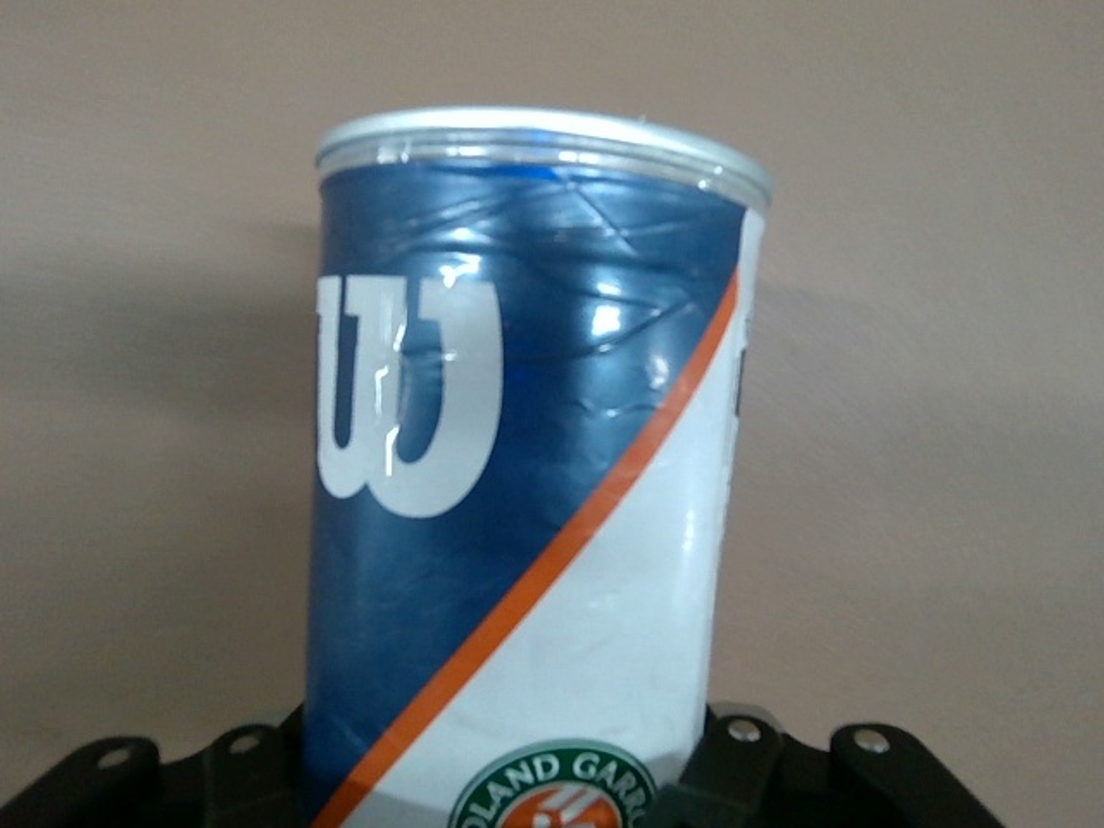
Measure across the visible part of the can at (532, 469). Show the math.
Physical size ≈ 6.1 cm
Edge pixels: (317, 464), (728, 474)
Apparent size = sqrt((728 - 317)^2 + (474 - 464)^2) = 411 px
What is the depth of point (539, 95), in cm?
17.5
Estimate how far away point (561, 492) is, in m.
0.09
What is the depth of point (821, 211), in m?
0.18
